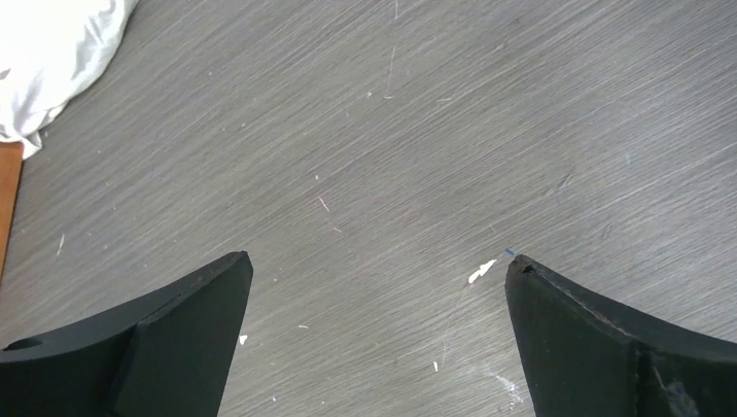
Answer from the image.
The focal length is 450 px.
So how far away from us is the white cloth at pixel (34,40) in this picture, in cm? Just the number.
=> 44.4
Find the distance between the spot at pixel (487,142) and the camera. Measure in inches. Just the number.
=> 14.3
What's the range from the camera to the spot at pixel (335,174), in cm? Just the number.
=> 40.1
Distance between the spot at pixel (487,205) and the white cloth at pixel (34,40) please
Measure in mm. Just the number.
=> 463
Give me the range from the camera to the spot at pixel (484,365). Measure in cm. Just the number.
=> 36.3
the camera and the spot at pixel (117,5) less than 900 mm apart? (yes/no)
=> yes
